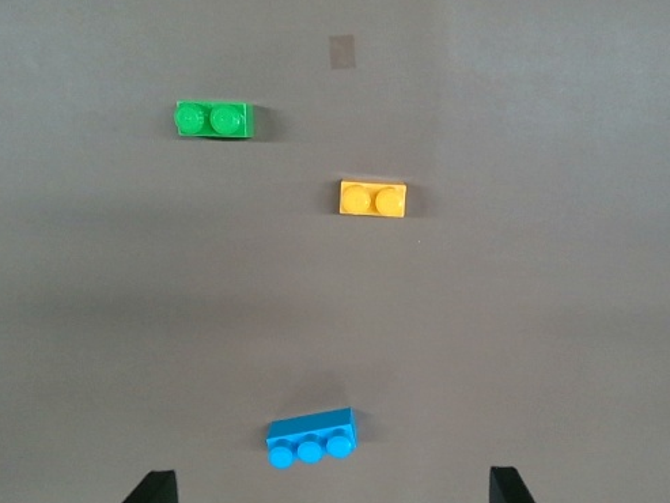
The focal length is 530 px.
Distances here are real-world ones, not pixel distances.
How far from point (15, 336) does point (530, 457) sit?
23.40 inches

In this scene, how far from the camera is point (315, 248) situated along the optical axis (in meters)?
0.554

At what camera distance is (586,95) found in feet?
1.681

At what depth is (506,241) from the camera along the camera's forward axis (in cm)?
54.5

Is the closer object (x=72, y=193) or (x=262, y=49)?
(x=262, y=49)

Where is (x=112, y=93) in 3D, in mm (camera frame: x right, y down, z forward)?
(-214, -152, 529)

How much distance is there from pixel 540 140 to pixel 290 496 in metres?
0.490

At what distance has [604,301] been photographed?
55.3 centimetres

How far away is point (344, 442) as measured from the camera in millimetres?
552

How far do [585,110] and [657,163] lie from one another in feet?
0.315

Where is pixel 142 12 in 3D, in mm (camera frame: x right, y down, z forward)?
(-179, -222, 512)

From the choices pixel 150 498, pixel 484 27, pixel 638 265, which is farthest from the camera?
pixel 638 265

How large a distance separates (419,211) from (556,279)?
167 mm

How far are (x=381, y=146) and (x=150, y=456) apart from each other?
437mm

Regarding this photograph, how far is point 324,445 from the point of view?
563mm

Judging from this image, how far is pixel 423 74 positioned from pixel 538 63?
4.45 inches

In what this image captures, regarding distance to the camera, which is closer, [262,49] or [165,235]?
[262,49]

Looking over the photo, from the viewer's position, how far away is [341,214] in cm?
54.3

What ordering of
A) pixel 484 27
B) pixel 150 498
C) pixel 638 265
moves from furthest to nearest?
pixel 638 265 → pixel 484 27 → pixel 150 498

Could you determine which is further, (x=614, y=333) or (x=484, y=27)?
(x=614, y=333)

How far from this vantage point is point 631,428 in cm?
58.3

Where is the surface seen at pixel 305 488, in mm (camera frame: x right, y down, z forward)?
(-35, 282, 613)

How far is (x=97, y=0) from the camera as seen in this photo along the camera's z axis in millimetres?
512
